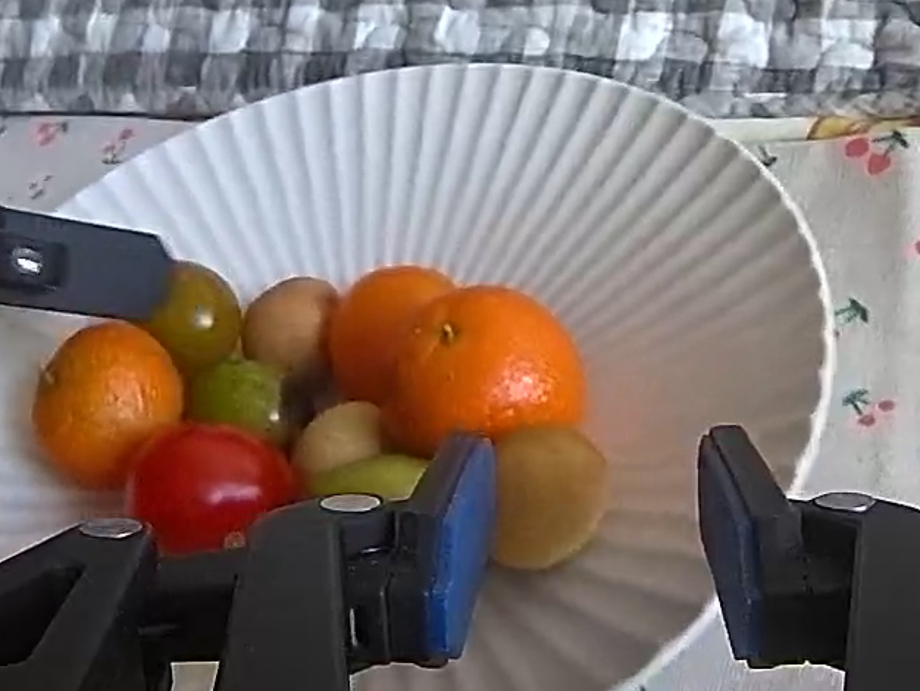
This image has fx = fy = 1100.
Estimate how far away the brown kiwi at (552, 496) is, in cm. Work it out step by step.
Actual span ≈ 2.6 cm
Edge pixels: (551, 568), (553, 429)
Span in the image = √((553 - 551)² + (568 - 429)²) = 139 px
Depth = focal length · actual span / span in the image = 1100 · 2.6 / 139 = 20.6 cm
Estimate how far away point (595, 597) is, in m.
0.18
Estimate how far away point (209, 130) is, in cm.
30.1
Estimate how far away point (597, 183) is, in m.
0.27
